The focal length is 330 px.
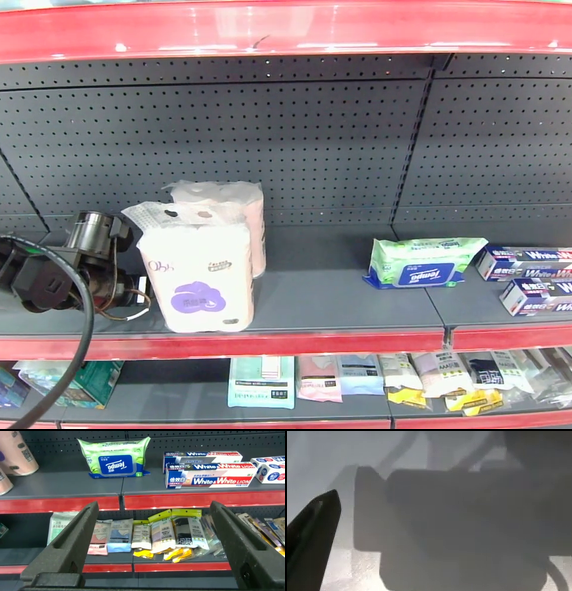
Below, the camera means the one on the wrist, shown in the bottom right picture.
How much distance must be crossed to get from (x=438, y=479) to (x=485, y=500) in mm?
24

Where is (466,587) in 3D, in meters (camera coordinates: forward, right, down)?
(0.156, 0.018, 0.037)

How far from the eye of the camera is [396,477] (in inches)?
6.17

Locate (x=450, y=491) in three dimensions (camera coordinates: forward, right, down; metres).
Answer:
(0.155, 0.010, -0.009)

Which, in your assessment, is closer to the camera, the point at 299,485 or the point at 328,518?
the point at 328,518

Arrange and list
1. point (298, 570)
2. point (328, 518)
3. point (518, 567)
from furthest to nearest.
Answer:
point (518, 567)
point (328, 518)
point (298, 570)

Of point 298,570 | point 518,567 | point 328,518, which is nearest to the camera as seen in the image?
point 298,570

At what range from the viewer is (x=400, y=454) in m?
0.156

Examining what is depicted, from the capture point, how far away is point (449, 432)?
153mm

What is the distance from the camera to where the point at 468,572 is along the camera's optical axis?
0.156m

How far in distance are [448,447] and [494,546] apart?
0.169 feet

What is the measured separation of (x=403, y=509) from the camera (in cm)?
15.7

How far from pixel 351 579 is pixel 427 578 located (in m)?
0.037

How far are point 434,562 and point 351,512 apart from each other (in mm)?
47

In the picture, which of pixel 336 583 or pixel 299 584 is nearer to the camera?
pixel 299 584

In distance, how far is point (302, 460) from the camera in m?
0.160

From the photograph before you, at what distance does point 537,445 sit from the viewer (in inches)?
5.88

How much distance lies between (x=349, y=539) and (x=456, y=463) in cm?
6.3

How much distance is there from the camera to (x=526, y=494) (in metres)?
0.151

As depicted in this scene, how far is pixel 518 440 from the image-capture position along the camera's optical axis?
0.493 ft

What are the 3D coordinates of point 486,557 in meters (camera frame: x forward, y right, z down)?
(0.155, 0.027, 0.022)

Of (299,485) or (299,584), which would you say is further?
(299,485)
